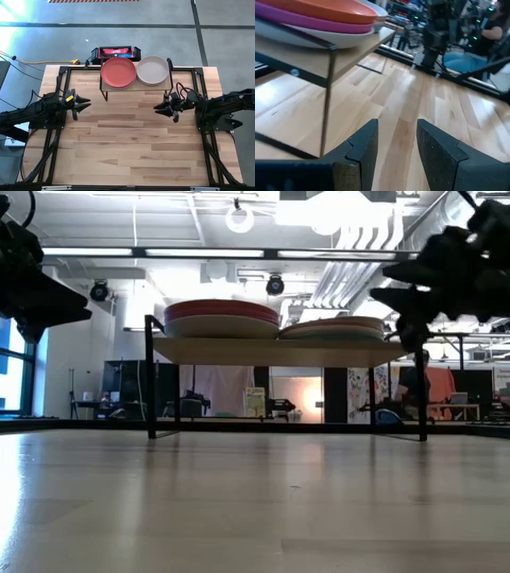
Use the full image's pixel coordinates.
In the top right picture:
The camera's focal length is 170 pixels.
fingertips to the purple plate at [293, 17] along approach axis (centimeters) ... 8.0
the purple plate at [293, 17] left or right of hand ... left
